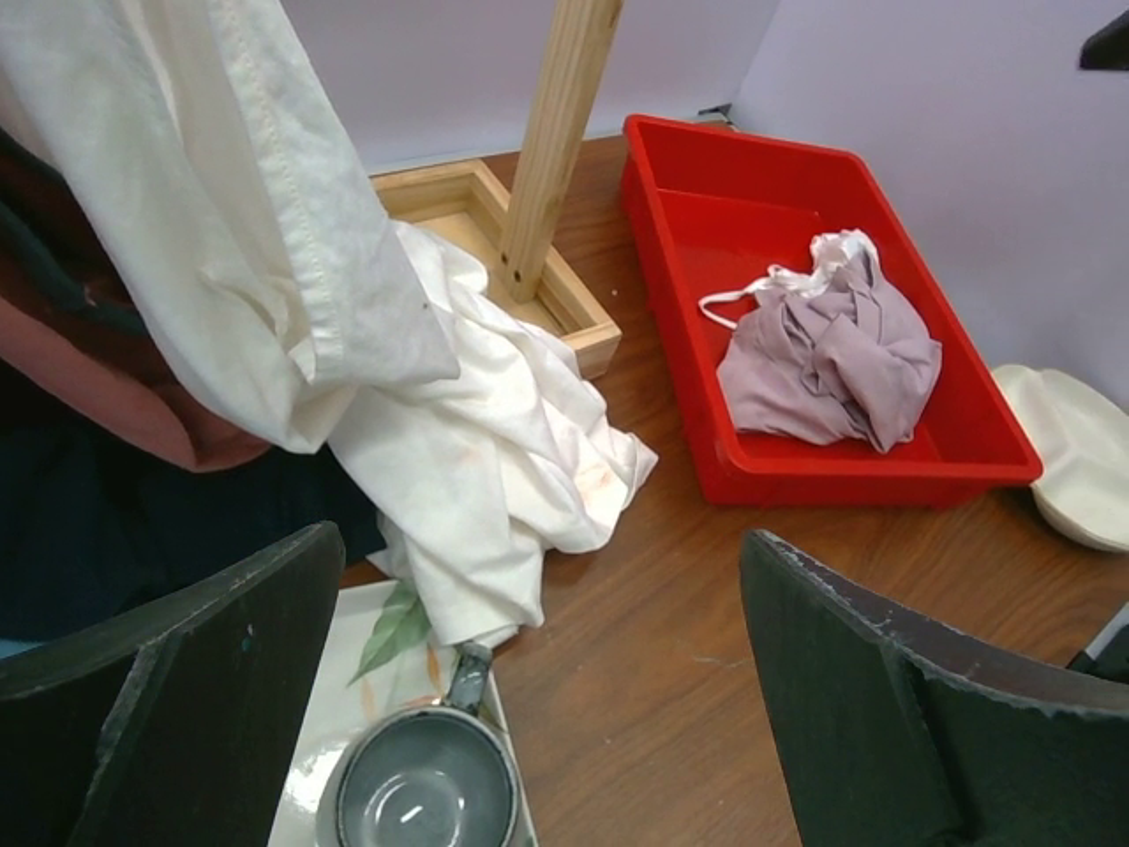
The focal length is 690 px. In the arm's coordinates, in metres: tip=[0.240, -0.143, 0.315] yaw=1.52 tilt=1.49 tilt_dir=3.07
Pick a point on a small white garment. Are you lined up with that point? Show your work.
Small white garment: at (496, 466)
Spot straight below the gripper: (438, 779)
Offset right in the image ≈ 0.015 m
Offset up in the image ≈ 0.176 m
Image right, in the arm's axes = (cos(yaw), sin(yaw)) = (cos(1.52), sin(1.52)) = (0.051, 0.999)
Image up, in the arm's axes = (-sin(yaw), cos(yaw)) = (-0.999, 0.051)
Move = offset right × image right + offset up × image up = 0.015 × (0.051, 0.999) + 0.176 × (-0.999, 0.051) = (-0.175, 0.024) m
Goal = tip + move = (0.240, -0.143) + (-0.175, 0.024) = (0.065, -0.119) m
Length of the move = √((-0.175)² + 0.024²) = 0.177 m
Lined up (within 0.02 m)? 0.177 ≥ 0.02, so no
